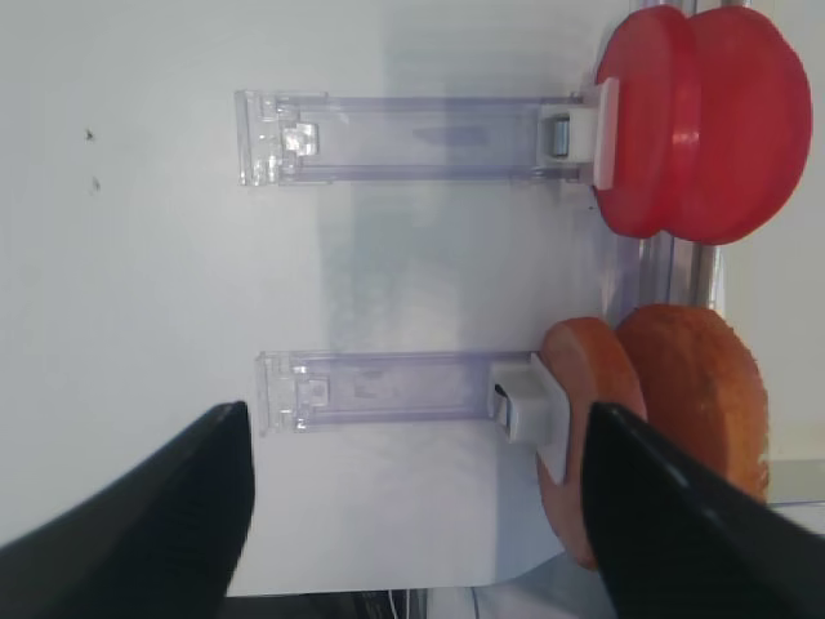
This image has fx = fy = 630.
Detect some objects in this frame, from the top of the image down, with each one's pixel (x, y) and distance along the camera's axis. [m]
red plastic disc: [651, 54]; 0.208 m
red plastic disc: [756, 115]; 0.208 m
clear plastic slider rail: [285, 138]; 0.268 m
clear plastic slider rail: [298, 391]; 0.294 m

